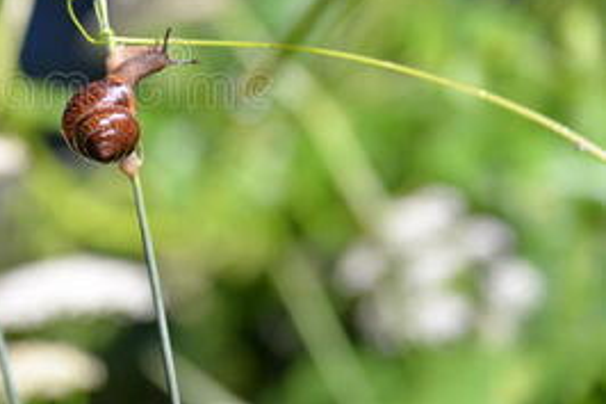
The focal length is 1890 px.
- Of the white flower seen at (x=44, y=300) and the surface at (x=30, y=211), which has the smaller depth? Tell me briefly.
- Looks like the white flower seen at (x=44, y=300).
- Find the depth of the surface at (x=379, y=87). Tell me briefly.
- About 82.4 cm from the camera.
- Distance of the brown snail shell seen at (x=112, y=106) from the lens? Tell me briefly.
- That's 33.1 cm.
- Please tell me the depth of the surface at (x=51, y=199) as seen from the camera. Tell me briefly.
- Its depth is about 75.5 cm.
